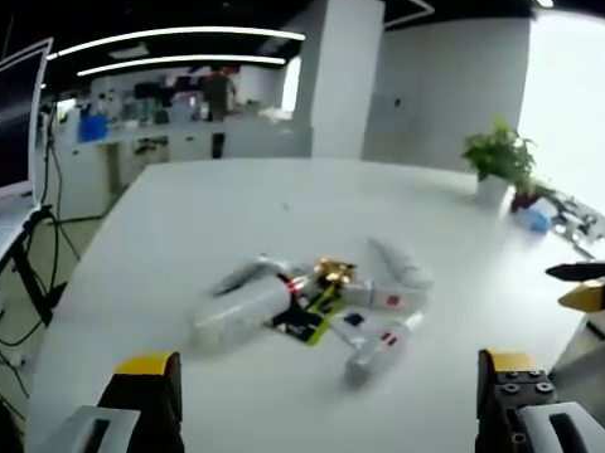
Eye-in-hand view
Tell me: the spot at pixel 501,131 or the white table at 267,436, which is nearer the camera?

The white table at 267,436

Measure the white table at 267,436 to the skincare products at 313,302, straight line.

Approximately 0.187 m

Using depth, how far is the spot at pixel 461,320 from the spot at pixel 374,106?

Approximately 3.549 m

